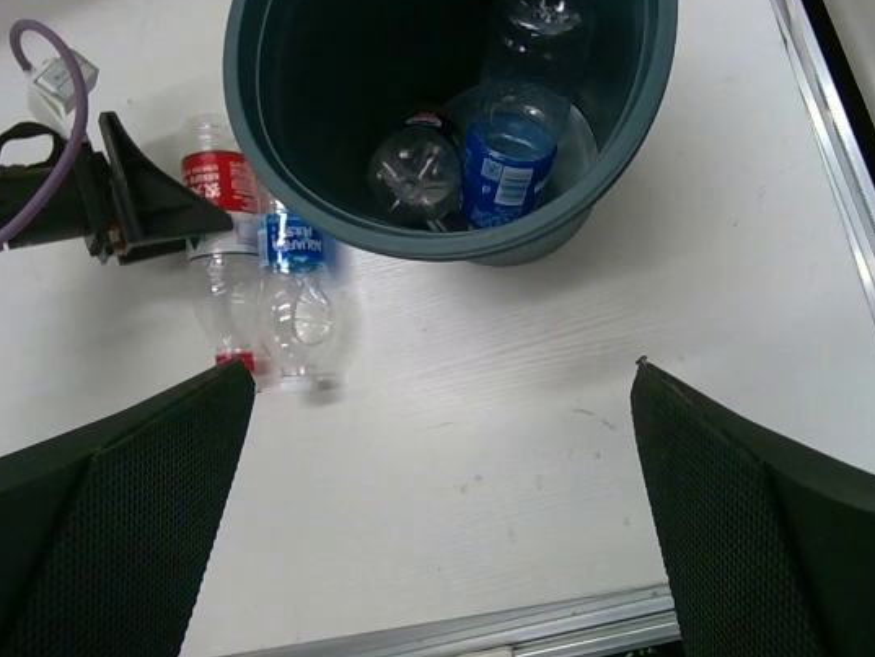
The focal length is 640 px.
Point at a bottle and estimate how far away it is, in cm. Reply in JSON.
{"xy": [540, 43], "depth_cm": 38.8}
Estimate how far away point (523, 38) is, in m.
0.39
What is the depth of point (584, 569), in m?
0.51
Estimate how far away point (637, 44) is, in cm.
31.7
